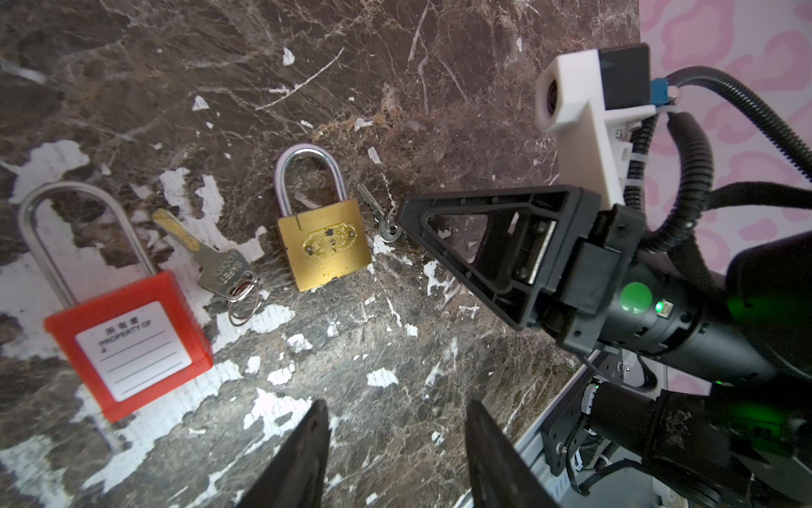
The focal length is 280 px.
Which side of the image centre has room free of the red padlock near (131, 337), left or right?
right
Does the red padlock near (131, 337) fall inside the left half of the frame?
yes
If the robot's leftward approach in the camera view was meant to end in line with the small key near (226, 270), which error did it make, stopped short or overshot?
stopped short
